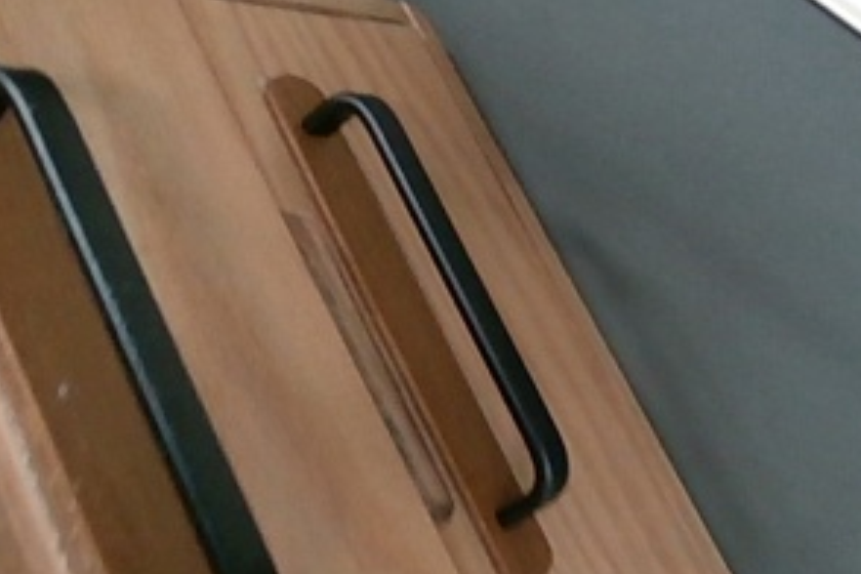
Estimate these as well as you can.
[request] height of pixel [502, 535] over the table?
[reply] Its height is 143 mm.
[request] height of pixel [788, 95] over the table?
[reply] It's 0 mm up.
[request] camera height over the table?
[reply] It's 448 mm up.
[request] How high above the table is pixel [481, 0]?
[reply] Its height is 0 mm.
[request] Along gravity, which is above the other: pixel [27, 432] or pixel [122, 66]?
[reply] It's pixel [27, 432].
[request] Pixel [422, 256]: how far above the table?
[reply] It's 111 mm up.
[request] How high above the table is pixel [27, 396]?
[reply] Its height is 292 mm.
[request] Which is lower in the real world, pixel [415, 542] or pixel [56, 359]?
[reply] Pixel [415, 542] is lower.
